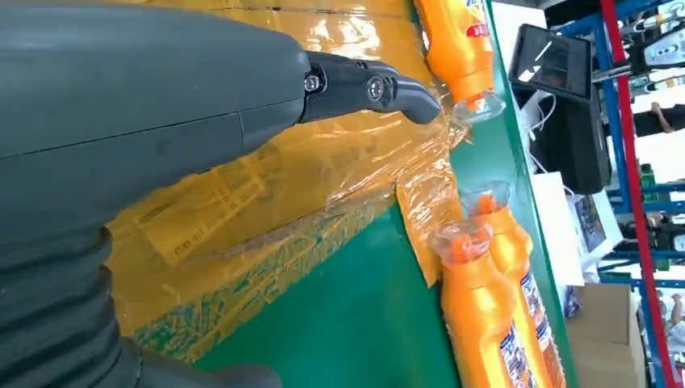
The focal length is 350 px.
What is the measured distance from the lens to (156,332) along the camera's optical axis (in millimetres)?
160

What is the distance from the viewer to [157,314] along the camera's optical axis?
0.528 feet

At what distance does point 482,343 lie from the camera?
32.3 centimetres

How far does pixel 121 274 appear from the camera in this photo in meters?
0.151

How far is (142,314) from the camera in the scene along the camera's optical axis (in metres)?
0.156

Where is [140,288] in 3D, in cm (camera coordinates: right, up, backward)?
(-9.5, -4.2, -15.6)

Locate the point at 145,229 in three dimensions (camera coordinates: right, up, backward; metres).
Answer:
(-0.094, -0.016, -0.160)

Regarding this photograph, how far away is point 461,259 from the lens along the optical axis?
0.324m

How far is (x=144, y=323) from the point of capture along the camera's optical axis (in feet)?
0.513

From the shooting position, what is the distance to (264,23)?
0.750ft

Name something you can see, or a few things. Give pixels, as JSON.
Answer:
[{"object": "sheet", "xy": [266, 194]}]
